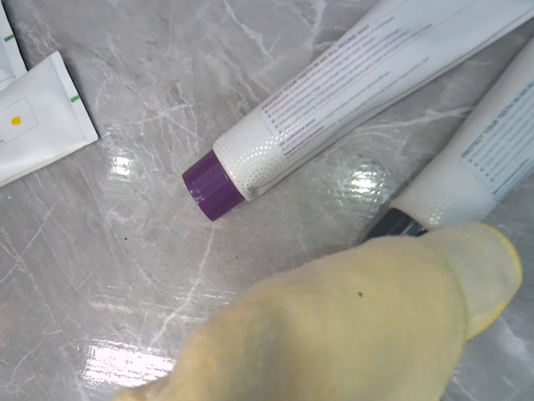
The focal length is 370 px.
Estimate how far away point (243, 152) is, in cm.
16.0
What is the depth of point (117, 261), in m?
0.209
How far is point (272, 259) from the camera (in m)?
0.189
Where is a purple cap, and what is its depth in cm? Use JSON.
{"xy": [213, 191], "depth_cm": 16.8}
